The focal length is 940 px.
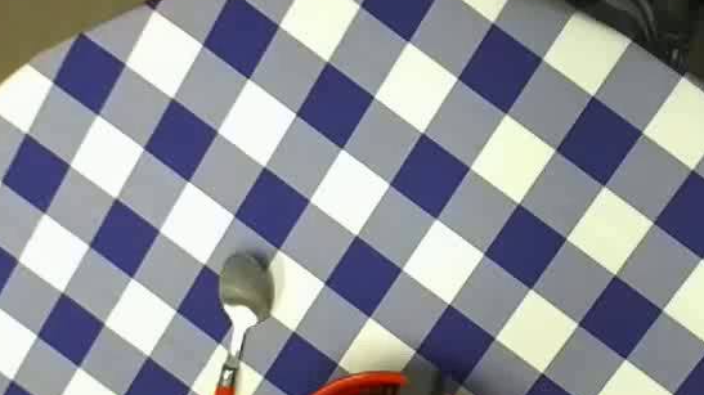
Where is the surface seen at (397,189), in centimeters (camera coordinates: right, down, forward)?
(3.2, -0.5, 65.7)

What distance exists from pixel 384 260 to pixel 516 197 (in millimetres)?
104

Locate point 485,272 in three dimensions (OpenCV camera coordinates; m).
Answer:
(0.092, 0.051, 0.644)

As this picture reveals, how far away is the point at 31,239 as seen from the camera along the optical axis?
751mm

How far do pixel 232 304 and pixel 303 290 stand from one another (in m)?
0.049

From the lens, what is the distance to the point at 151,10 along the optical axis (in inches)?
27.51

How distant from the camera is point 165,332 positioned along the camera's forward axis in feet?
2.383

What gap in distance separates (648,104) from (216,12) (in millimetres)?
297

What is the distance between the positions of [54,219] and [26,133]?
0.064 m

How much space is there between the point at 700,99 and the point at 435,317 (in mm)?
233

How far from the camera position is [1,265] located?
76.2 centimetres

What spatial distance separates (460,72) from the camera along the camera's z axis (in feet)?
2.083

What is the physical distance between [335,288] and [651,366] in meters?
0.229

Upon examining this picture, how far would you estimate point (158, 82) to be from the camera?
2.307ft

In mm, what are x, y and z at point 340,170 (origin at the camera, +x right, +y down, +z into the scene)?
(-6, -18, 668)

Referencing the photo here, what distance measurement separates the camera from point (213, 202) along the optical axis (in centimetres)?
70.1

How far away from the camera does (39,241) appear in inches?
29.51

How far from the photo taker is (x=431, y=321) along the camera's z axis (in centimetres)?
66.1
